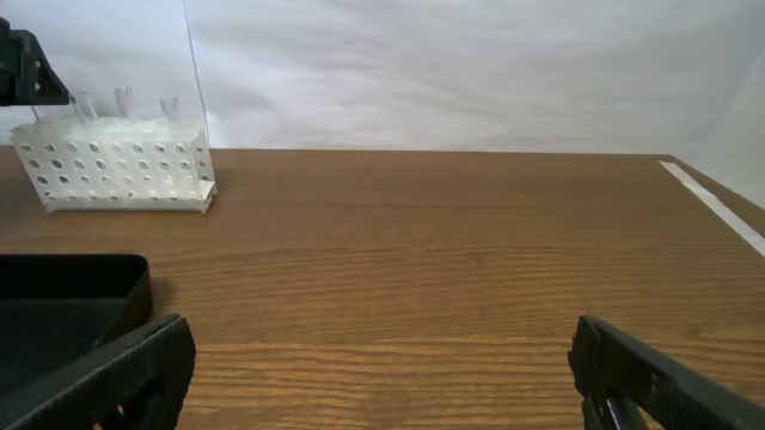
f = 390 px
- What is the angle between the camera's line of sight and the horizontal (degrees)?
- 32 deg
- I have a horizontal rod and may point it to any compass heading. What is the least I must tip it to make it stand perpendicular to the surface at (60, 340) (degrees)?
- 89 deg
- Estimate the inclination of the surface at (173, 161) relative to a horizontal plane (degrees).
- 90 deg
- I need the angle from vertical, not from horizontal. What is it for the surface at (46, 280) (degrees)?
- 7 deg
